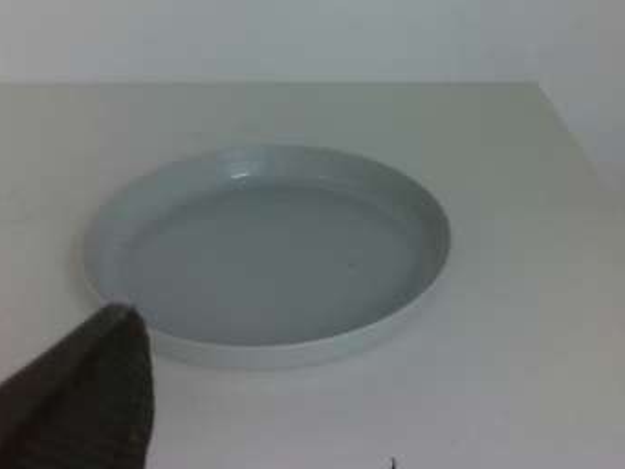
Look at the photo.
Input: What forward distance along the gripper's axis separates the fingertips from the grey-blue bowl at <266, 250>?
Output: 290 mm
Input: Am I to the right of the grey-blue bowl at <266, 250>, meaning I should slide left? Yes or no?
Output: yes
